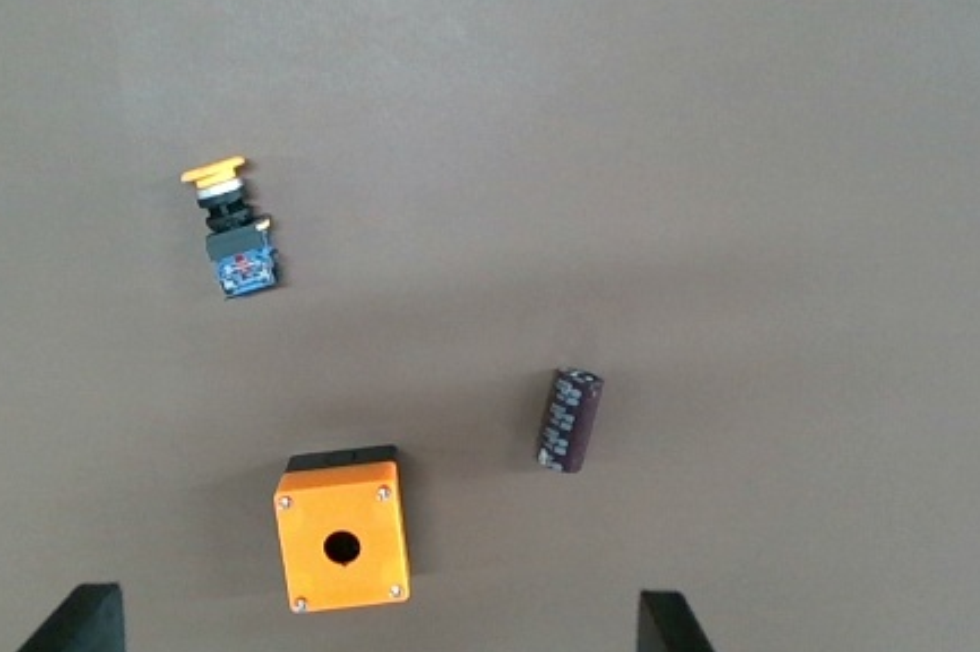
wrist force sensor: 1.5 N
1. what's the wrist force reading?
1.5 N
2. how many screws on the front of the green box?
four, but the box is orange
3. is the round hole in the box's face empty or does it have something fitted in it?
The hole is empty, with nothing fitted in it.
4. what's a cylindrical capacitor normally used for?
storing electrical charge
5. What's the move from fingertips to the orange-yellow capped button at 231,222, per gripper axis?
114mm left, 60mm up and 368mm forward
6. Tell me whether the small dark component at 569,419 is left or right of the end effector.
right
